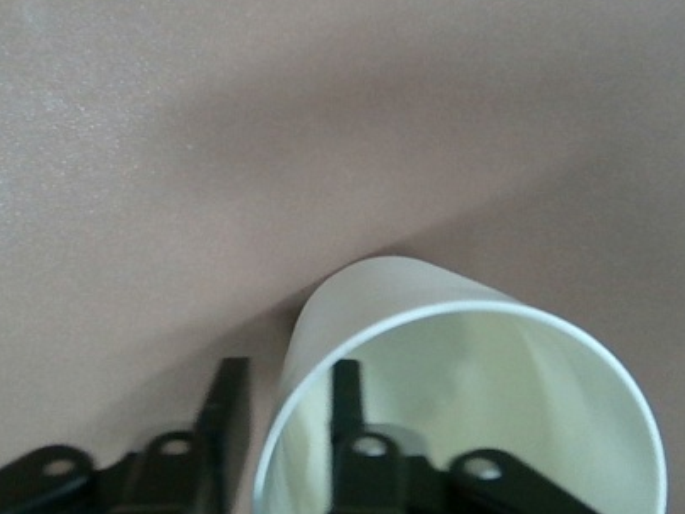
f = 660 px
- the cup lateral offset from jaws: Right: 5.2 cm
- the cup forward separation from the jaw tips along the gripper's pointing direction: 3.1 cm
